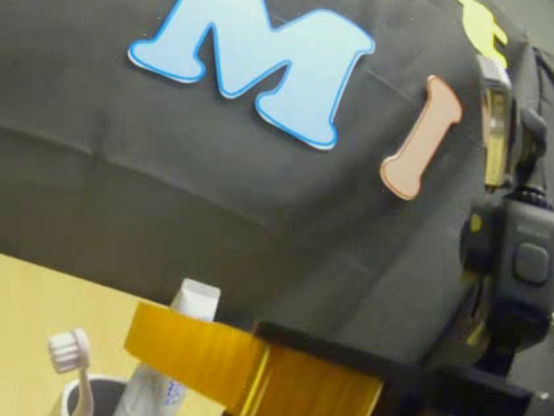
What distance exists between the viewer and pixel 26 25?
0.501 m

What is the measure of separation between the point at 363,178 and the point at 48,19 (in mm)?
637

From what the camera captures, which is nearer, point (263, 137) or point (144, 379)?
point (144, 379)

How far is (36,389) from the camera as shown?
0.287m

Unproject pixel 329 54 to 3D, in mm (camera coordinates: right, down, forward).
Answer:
(141, -342, 795)

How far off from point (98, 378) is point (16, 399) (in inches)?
5.05

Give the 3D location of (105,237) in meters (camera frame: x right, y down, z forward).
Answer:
(-0.285, 0.053, 0.662)

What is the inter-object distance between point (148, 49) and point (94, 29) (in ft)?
0.291

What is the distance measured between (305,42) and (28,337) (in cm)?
73.5

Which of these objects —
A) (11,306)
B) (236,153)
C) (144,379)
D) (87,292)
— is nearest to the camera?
(144,379)

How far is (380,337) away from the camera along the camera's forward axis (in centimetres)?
89.3

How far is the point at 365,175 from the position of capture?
33.97 inches

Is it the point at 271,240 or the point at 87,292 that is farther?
the point at 271,240

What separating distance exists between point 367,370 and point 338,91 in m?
0.804

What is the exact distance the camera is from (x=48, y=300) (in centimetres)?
45.0

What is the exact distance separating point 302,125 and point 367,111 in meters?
0.168

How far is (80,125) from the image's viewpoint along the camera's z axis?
1.934 feet

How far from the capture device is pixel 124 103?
614 mm

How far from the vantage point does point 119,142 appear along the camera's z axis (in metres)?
0.626

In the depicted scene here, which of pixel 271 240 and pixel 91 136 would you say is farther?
pixel 271 240

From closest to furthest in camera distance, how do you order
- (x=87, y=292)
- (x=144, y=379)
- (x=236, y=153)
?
(x=144, y=379) → (x=87, y=292) → (x=236, y=153)

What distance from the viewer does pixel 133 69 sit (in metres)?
0.608

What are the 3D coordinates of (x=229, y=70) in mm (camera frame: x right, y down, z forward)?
(-54, -267, 700)
